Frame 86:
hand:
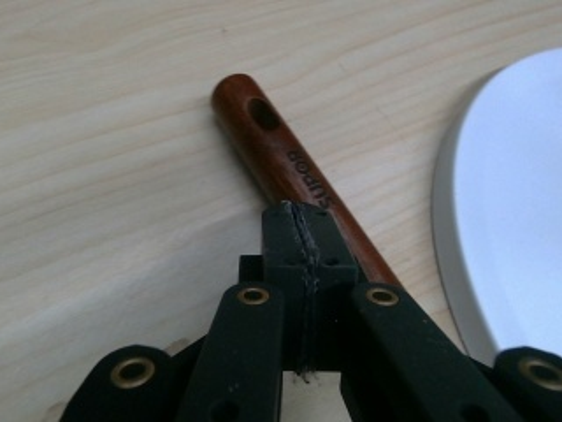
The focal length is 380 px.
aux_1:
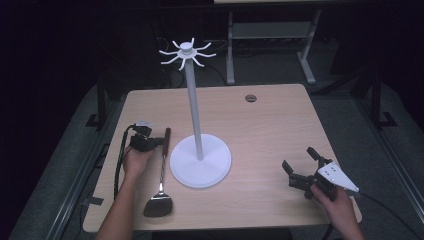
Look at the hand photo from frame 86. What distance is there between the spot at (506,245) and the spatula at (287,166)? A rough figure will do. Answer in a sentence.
Measured in 3D, the distance from the spot at (506,245) to the spatula at (287,166) is 8 cm.

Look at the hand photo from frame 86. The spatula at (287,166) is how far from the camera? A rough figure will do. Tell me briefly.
The spatula at (287,166) sits 11 cm from the camera.

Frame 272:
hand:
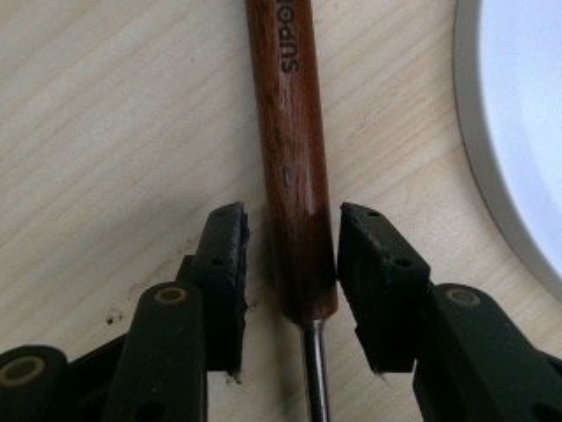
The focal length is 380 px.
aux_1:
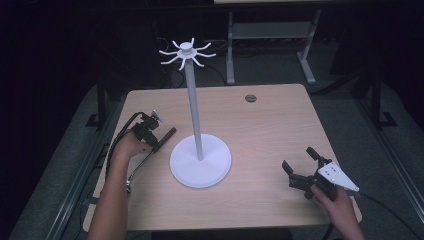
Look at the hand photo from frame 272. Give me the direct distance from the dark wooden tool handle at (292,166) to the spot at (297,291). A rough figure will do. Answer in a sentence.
The vector from the dark wooden tool handle at (292,166) to the spot at (297,291) has a length of 3 cm.

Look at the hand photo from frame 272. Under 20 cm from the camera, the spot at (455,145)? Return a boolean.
true

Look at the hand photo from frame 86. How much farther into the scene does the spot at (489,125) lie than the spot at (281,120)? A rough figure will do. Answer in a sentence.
The range offset of the spot at (489,125) beyond the spot at (281,120) is 2 cm.

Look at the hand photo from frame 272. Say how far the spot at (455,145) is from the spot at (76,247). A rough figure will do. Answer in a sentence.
The spot at (455,145) and the spot at (76,247) are 12 cm apart.

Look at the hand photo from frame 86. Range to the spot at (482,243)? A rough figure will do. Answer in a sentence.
The spot at (482,243) appears at a camera distance of 12 cm.

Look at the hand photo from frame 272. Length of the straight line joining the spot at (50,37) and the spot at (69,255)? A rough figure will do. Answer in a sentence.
The actual distance between the spot at (50,37) and the spot at (69,255) is close to 7 cm.

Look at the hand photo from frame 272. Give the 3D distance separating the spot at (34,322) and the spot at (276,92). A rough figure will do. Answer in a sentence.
distance from the spot at (34,322) to the spot at (276,92) is roughly 11 cm

